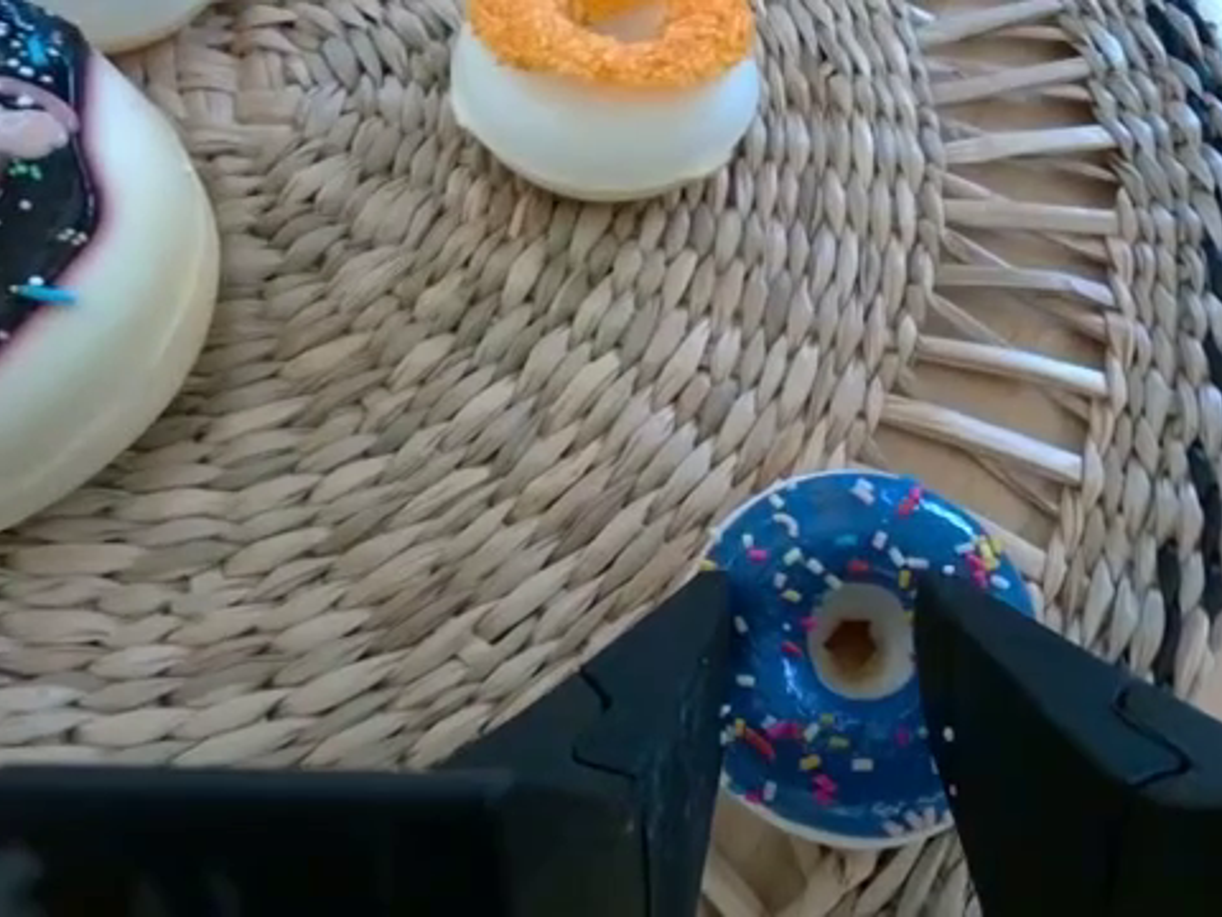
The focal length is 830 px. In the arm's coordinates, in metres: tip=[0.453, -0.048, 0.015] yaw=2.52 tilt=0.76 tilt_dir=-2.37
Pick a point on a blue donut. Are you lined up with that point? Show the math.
Blue donut: at (821, 548)
Going straight down, the gripper lands at: (792, 614)
Offset right in the picture ≈ 0.004 m
Offset up in the picture ≈ 0.009 m
Picture right, in the arm's axes = (cos(yaw), sin(yaw)) = (cos(2.52), sin(2.52)) = (-0.813, 0.582)
Picture up, in the arm's axes = (-sin(yaw), cos(yaw)) = (-0.582, -0.813)
Move = offset right * picture right + offset up * picture up = 0.004 * (-0.813, 0.582) + 0.009 * (-0.582, -0.813) = (-0.008, -0.005) m
New position = tip + move = (0.453, -0.048) + (-0.008, -0.005) = (0.445, -0.053) m
Length of the move = sqrt((-0.008)^2 + (-0.005)^2) = 0.009 m
Lined up (within 0.02 m)? 0.009 < 0.02, so yes
